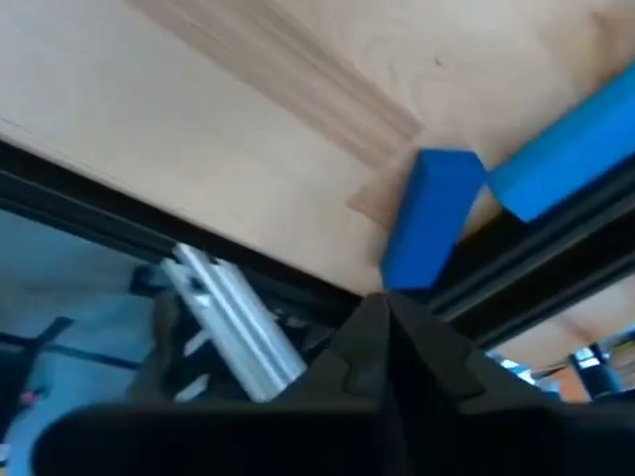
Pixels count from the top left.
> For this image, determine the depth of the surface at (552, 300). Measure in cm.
23.0 centimeters
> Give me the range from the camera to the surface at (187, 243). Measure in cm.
19.4 centimeters
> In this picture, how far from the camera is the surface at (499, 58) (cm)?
14.2 centimeters
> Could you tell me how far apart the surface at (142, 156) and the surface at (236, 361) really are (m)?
0.091 meters
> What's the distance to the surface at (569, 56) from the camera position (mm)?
142 millimeters
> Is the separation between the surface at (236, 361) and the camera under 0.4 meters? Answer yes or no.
Yes
